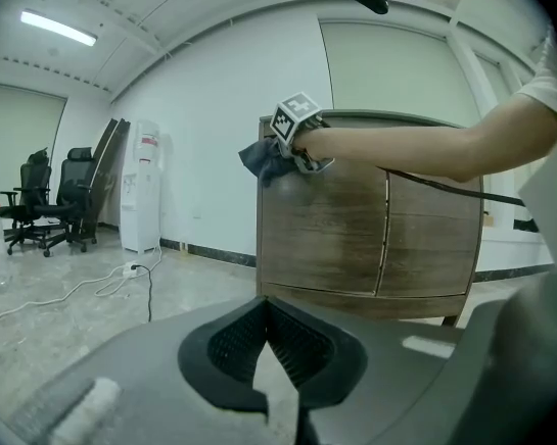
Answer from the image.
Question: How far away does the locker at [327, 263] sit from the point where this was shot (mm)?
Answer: 439 mm

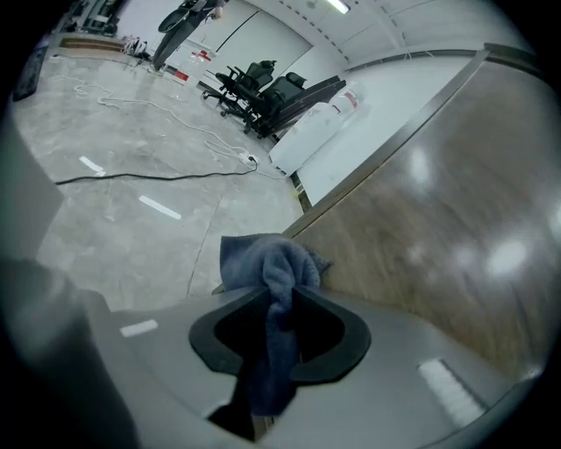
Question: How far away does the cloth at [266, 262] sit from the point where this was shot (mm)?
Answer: 102 mm

